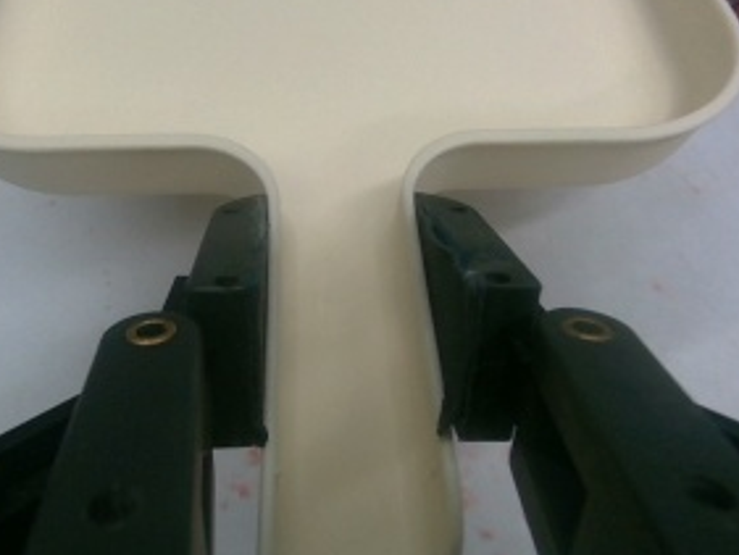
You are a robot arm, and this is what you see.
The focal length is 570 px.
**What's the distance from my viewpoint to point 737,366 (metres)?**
0.165 m

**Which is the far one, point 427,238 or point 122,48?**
point 122,48

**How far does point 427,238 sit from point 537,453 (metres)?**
0.035 m

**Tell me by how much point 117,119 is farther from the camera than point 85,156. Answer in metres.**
0.029 m

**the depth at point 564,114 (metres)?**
0.134 m

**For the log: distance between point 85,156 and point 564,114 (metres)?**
0.102 m

